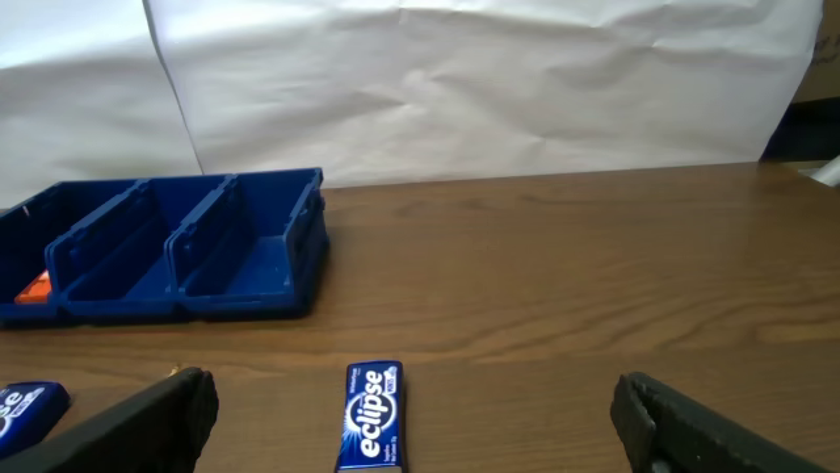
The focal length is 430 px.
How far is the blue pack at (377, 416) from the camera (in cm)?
26.1
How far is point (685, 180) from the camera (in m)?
0.579
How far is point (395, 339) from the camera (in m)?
0.347
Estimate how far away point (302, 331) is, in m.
0.362
